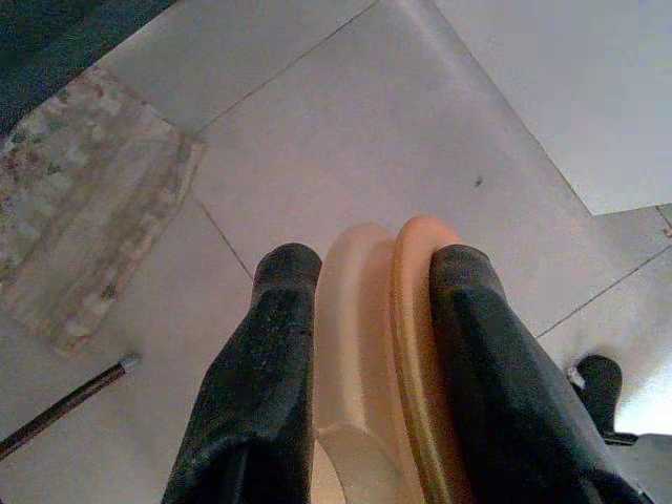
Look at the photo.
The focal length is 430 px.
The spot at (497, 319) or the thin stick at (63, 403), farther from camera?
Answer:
thin stick at (63, 403)
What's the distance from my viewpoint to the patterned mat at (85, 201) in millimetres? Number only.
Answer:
700
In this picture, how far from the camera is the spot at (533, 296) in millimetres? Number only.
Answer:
634
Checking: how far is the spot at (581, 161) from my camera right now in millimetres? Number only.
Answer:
577
